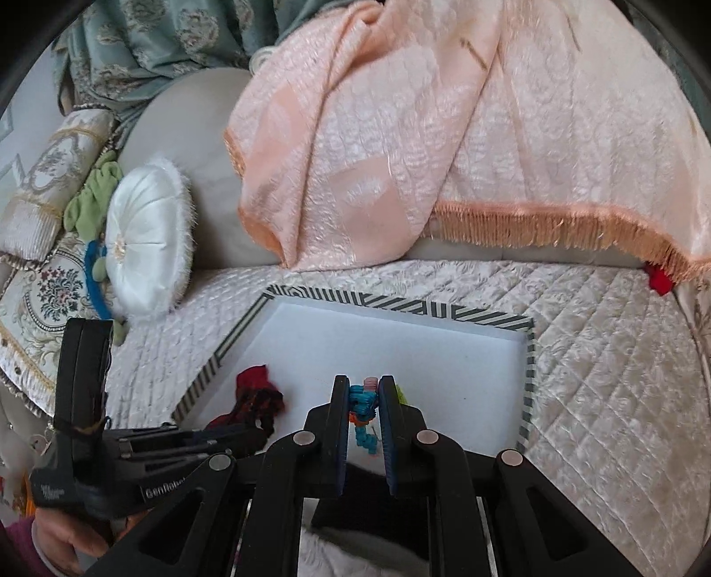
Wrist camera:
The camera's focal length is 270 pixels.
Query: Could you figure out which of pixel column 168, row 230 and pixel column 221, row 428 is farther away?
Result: pixel column 168, row 230
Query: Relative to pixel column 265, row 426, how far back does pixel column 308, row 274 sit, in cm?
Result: 19.9 centimeters
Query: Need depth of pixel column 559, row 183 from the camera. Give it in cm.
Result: 21.7 centimeters
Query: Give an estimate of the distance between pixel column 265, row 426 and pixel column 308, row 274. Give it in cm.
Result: 26.5 centimeters
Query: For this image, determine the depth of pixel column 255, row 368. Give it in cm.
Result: 29.3 centimeters
